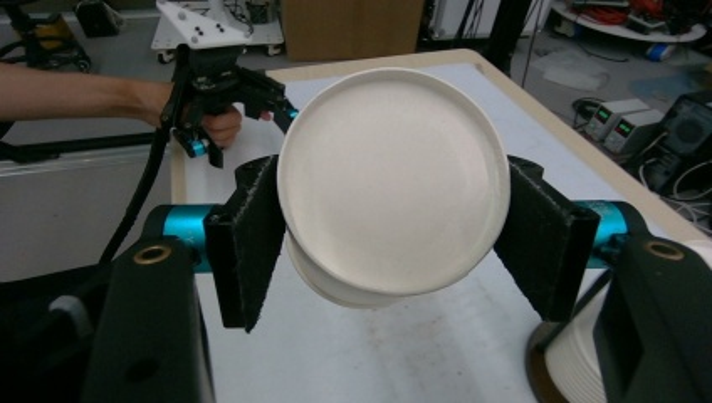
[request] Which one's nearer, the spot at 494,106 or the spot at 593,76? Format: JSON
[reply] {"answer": "spot at 494,106"}
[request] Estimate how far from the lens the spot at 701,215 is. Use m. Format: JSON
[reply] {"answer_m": 1.363}
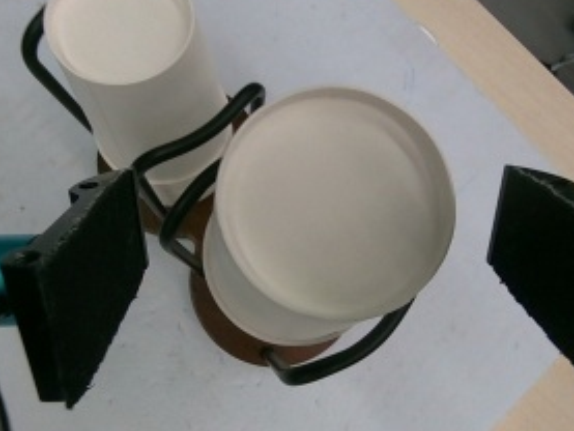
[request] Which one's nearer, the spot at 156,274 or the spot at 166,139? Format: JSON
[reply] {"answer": "spot at 166,139"}
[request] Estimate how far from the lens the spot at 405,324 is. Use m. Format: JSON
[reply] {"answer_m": 0.295}
